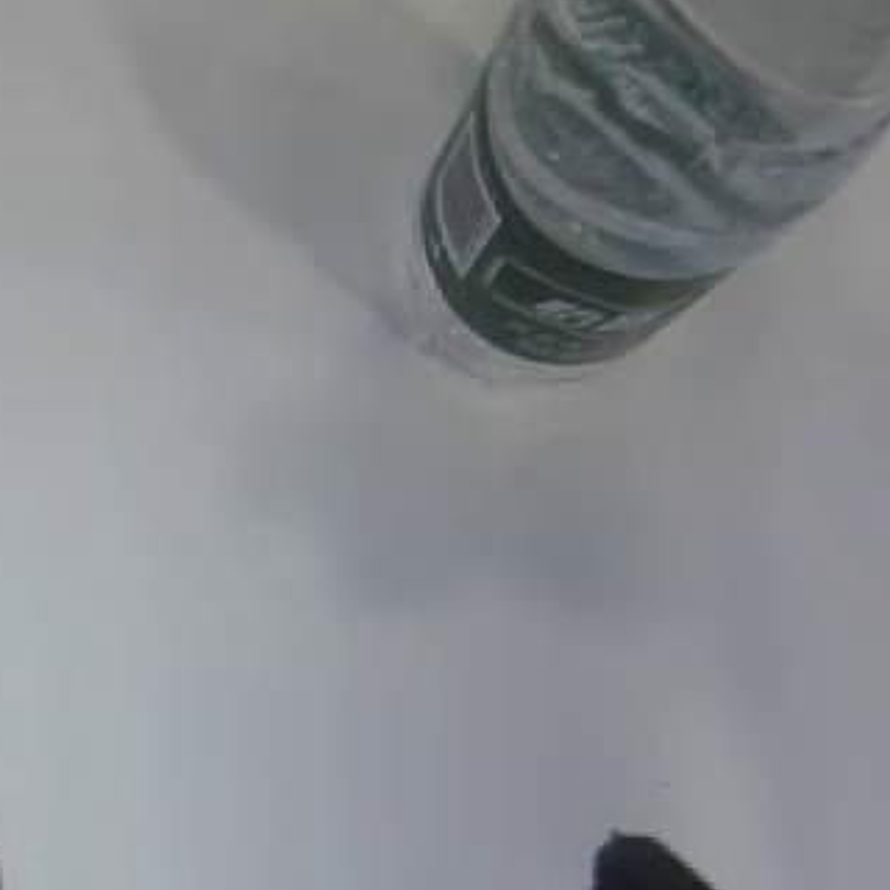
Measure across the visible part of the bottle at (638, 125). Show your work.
Actual size ≈ 5.4 cm
Endpoints: (493, 51), (805, 211)
Size in the image = sqrt((805 - 493)^2 + (211 - 51)^2) = 351 px
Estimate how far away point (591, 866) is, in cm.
28.7
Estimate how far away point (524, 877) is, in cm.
28.5
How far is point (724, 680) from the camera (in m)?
0.294
